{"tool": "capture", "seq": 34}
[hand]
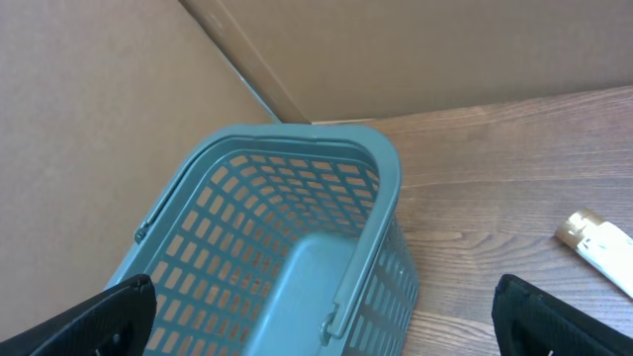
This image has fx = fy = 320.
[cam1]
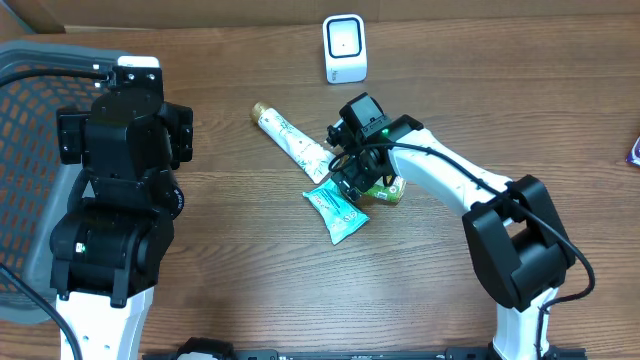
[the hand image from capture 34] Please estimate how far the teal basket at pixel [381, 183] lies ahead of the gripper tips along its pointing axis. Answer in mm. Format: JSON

{"result_mm": 155}

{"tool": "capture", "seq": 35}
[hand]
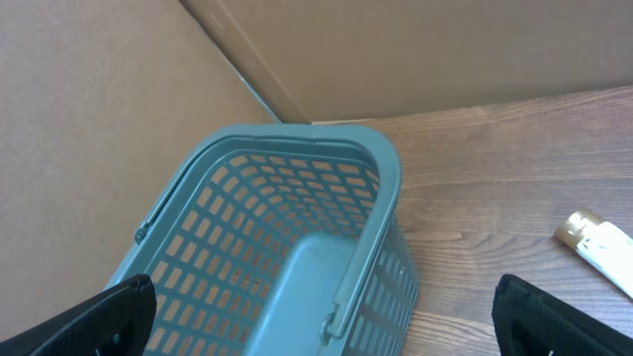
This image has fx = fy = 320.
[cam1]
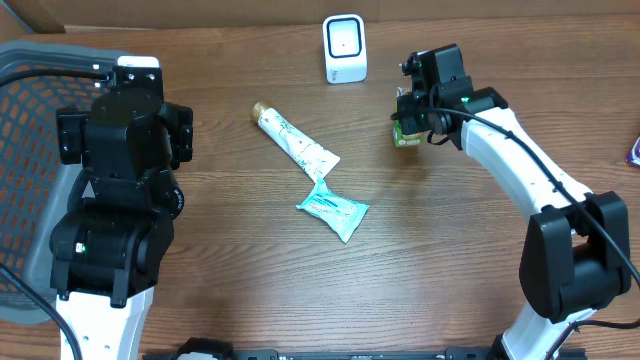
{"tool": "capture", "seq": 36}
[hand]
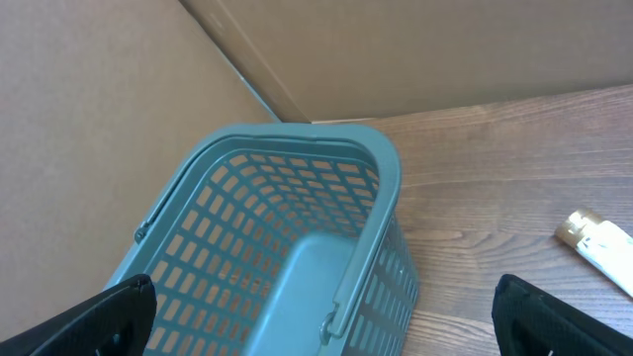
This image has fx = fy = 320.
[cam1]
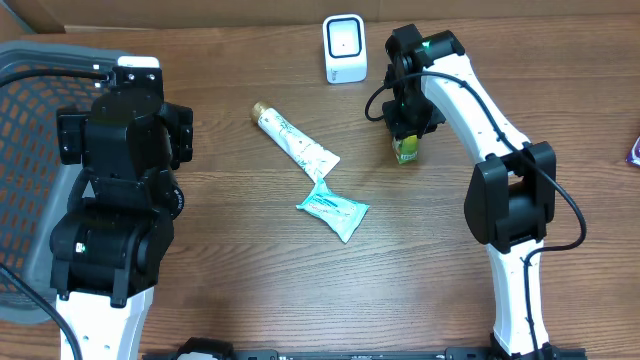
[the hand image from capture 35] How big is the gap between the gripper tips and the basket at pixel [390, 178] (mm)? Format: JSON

{"result_mm": 171}

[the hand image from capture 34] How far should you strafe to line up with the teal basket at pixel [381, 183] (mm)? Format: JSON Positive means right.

{"right_mm": 51}

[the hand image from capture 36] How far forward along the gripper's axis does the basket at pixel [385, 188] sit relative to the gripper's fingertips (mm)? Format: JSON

{"result_mm": 150}

